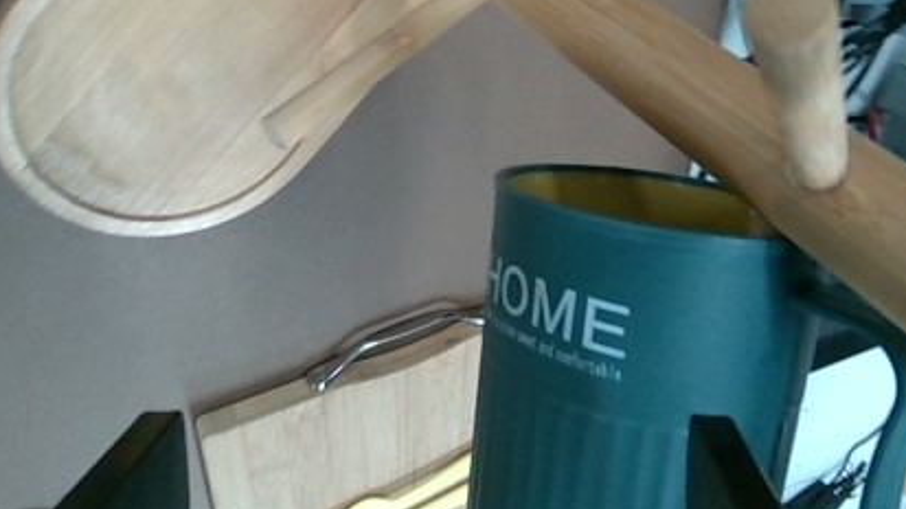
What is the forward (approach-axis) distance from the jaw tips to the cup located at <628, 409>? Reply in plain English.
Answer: In the gripper's forward direction, the gap from the tips to the cup located at <628, 409> measures 1.4 centimetres.
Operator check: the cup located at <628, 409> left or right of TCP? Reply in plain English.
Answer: The side of the gripper that the cup located at <628, 409> is on is the right.
